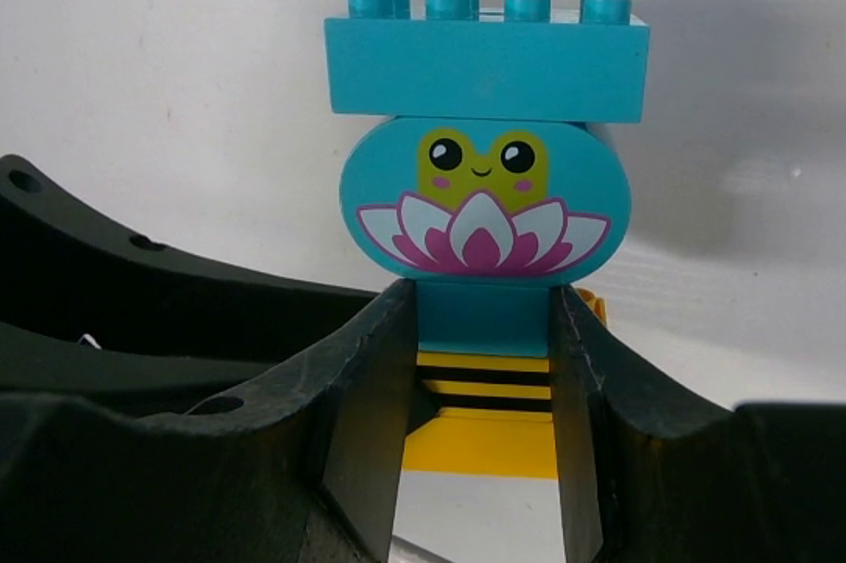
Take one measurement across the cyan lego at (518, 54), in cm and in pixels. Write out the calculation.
Real size: about 6.3 cm
Opposite edges: (327, 47), (646, 59)
Size in pixels = sqrt((646 - 327)^2 + (59 - 47)^2) = 319 px
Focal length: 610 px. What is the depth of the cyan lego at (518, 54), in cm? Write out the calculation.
Depth = focal length * real size / size in pixels = 610 * 6.3 / 319 = 12.0 cm
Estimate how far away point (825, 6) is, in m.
0.177
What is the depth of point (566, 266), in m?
0.136
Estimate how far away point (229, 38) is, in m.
0.290
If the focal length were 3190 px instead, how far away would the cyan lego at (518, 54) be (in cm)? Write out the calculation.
Depth = focal length * real size / size in pixels = 3190 * 6.3 / 319 = 63.0 cm
